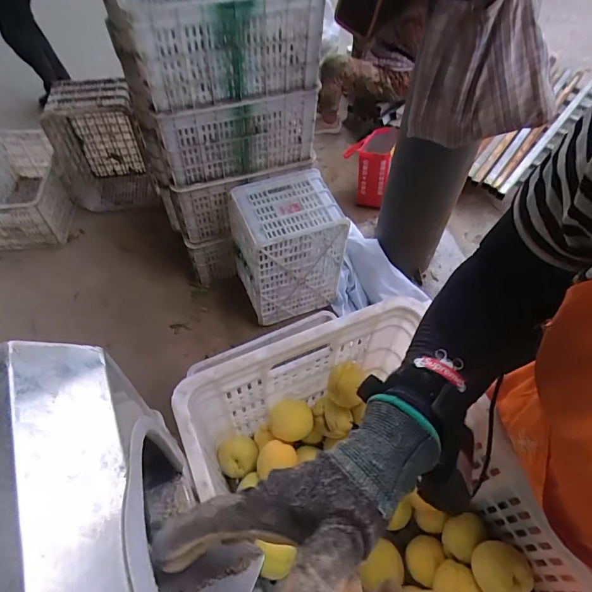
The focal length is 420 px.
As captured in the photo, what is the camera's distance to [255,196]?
5.006ft

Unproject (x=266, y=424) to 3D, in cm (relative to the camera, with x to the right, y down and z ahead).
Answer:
(-4.9, 21.3, 69.8)

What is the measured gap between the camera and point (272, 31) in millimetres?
1262

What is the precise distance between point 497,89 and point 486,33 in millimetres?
127

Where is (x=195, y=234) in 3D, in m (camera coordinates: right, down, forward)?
(-0.403, -0.248, 1.687)

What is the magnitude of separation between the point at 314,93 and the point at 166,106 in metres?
0.500

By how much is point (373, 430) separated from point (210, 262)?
5.343 ft

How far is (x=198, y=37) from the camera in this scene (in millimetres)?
1121

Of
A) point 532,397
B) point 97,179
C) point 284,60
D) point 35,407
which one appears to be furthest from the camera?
point 97,179

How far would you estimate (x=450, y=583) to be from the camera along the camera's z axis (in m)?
0.541

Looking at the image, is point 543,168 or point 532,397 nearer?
point 543,168

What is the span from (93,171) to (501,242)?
7.825 feet

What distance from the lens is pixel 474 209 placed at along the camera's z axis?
2.244m

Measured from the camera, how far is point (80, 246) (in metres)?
2.035

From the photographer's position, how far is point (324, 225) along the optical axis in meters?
1.473

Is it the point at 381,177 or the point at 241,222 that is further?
the point at 381,177

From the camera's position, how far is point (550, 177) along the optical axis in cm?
30.1

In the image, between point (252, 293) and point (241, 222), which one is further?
point (252, 293)

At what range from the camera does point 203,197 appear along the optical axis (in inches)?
60.81

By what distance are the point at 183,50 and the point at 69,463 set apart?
120.6 cm

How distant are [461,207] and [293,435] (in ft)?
6.280

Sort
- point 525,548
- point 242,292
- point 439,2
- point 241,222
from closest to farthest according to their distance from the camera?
point 525,548 < point 439,2 < point 241,222 < point 242,292

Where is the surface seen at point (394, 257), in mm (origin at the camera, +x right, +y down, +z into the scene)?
(449, -174, 1902)
